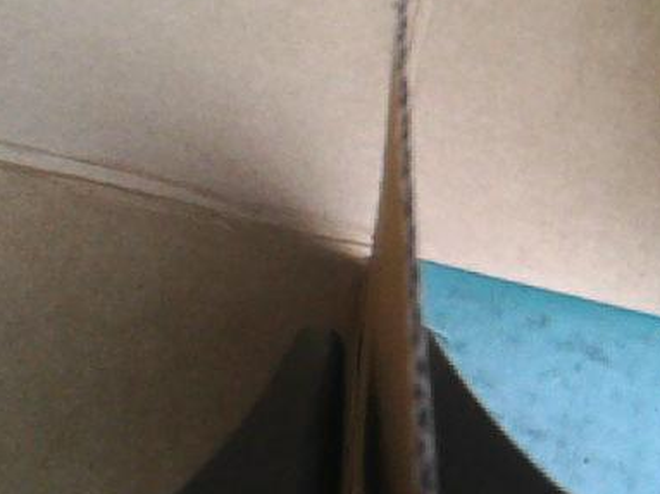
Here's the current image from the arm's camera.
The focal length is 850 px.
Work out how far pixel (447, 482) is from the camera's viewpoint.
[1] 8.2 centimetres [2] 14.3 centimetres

1

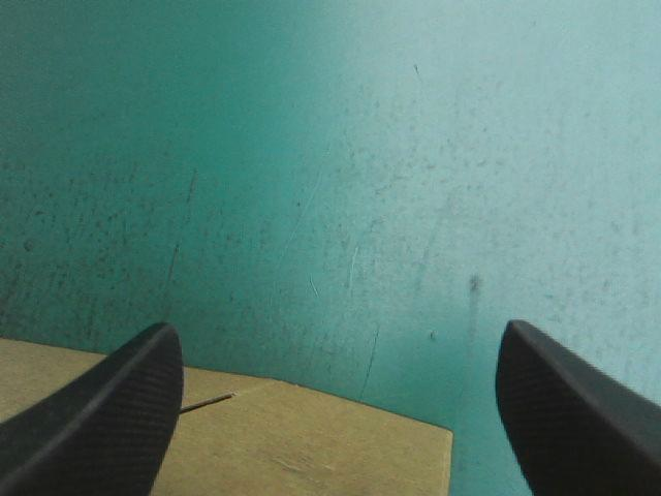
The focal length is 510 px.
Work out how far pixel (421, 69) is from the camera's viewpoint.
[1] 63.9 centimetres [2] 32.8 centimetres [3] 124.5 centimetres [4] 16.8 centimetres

2

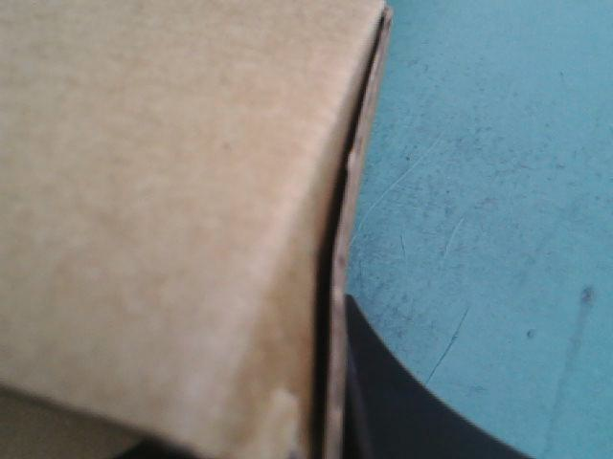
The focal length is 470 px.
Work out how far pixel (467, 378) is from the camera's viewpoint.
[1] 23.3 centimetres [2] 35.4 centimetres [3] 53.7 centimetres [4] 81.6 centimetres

1

